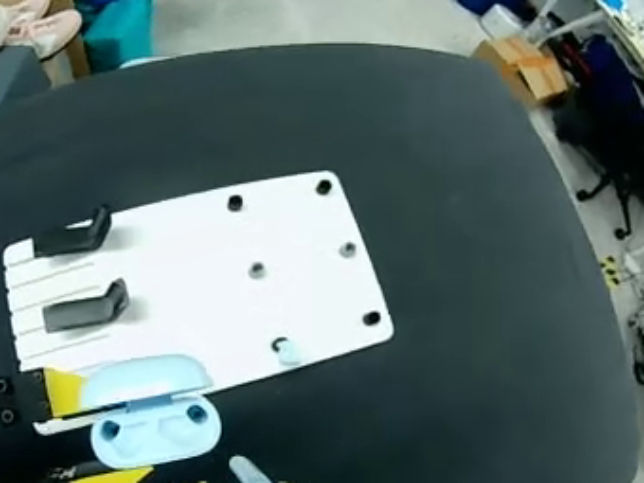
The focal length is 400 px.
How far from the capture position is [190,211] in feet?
1.026

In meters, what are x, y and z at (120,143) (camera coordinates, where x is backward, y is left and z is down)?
(-0.328, 0.177, -0.099)

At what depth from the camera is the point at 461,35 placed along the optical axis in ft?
6.656

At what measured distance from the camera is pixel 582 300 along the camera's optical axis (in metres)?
0.443

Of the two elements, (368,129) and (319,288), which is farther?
(368,129)

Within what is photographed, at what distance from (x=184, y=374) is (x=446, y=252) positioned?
0.317 meters

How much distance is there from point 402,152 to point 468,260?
0.130 metres

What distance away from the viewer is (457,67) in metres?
0.532

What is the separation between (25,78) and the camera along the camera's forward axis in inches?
19.47

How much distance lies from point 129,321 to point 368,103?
1.099ft

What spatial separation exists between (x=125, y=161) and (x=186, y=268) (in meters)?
0.120

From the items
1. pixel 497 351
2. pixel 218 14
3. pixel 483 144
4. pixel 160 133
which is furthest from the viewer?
pixel 218 14

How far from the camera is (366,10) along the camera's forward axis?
1.828 m

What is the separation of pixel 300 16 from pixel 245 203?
5.488 ft

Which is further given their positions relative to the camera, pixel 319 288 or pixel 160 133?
pixel 160 133

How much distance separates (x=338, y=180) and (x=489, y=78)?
375 millimetres

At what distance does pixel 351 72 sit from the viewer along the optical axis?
448 millimetres

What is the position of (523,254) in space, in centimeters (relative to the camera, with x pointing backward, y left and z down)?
(-42.5, -23.5, 0.3)

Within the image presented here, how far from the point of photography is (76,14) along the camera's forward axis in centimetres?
63.4

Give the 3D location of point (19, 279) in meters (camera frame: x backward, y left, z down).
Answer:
(-0.249, 0.235, 0.018)

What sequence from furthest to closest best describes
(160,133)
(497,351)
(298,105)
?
(298,105) → (497,351) → (160,133)

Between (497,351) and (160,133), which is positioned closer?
(160,133)

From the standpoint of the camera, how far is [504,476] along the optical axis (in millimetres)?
325
